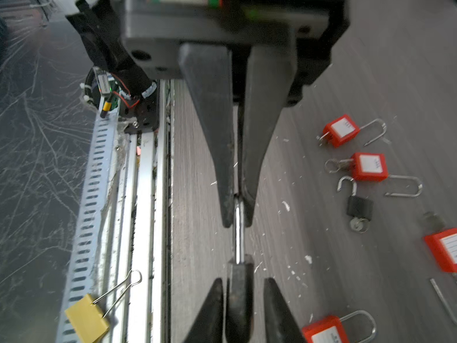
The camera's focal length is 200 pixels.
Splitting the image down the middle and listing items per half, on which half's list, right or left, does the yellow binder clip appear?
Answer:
Left
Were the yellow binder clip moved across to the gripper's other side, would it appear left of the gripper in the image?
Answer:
No
